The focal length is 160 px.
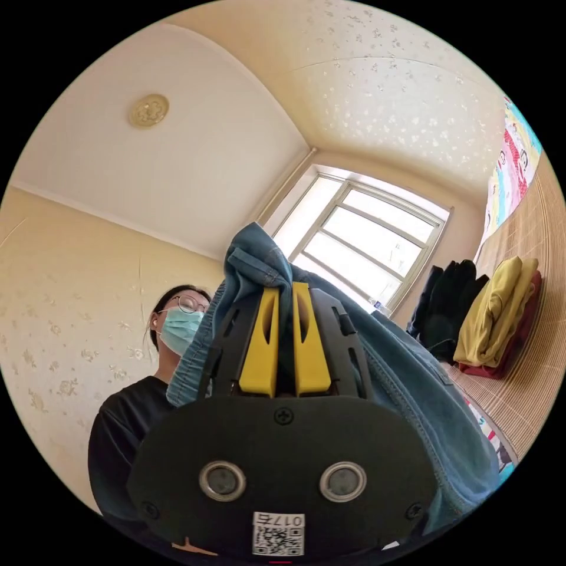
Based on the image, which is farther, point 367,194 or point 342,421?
point 367,194

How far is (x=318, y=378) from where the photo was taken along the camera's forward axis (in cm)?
6.1

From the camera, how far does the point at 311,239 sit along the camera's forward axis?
230.8 centimetres

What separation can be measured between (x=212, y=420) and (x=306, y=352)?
0.047m

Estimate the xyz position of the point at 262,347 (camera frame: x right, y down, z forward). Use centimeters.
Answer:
(-1.0, 2.8, 7.4)

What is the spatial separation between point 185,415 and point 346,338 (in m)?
0.076

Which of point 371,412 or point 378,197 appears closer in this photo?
point 371,412

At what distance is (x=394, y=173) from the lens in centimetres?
151.9

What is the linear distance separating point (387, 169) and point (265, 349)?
259.2cm

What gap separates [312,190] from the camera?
2.490 m

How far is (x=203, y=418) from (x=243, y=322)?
5.1 cm

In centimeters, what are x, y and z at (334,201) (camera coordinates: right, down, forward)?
(77.9, -129.1, 219.3)

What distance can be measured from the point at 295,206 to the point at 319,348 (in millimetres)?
2878

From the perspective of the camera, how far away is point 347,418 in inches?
1.64

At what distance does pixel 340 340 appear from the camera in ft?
0.247

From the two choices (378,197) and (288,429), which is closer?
(288,429)

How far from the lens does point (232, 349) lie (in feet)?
0.235

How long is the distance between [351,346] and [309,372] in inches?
0.96

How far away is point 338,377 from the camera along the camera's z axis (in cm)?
6.0

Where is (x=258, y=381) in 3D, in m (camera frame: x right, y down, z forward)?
(-0.010, 0.038, 0.061)

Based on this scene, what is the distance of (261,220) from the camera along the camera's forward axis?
250.3 cm
